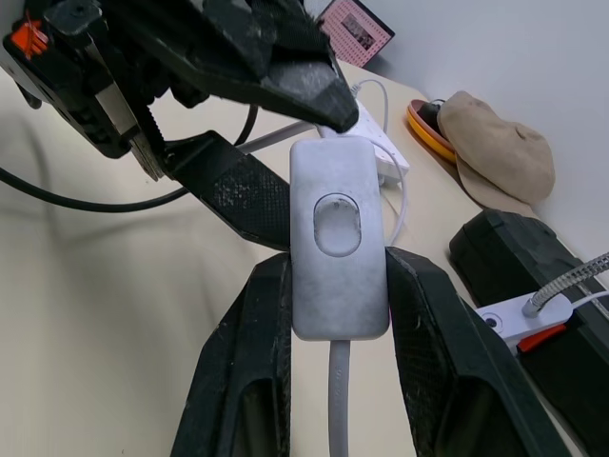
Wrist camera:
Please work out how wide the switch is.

1.2 centimeters

